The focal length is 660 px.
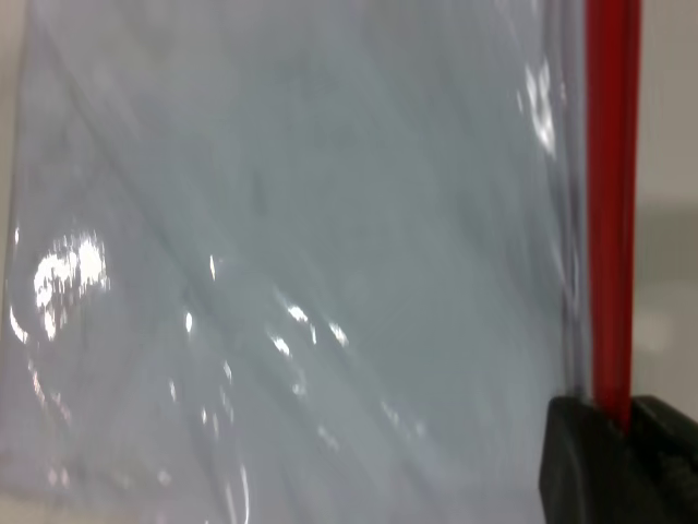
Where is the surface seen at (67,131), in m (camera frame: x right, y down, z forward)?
(-0.094, -0.047, 0.229)

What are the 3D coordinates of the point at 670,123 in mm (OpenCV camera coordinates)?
(92, -40, 188)

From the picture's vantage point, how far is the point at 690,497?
0.335ft

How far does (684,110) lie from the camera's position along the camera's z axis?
0.187 meters

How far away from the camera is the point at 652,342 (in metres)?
0.191

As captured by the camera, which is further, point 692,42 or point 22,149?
point 22,149

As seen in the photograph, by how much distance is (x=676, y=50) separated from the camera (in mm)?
188

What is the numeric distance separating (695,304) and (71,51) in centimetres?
21.6

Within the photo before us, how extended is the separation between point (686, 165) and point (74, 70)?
0.649ft

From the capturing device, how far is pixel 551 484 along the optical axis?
126 millimetres

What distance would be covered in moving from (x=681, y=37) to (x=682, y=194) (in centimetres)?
4.4

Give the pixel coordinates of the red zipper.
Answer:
(609, 219)

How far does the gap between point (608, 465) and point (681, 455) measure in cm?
1.4

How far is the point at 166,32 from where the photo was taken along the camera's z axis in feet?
0.747

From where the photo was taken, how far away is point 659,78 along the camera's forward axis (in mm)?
189

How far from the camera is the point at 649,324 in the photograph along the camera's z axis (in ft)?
0.626
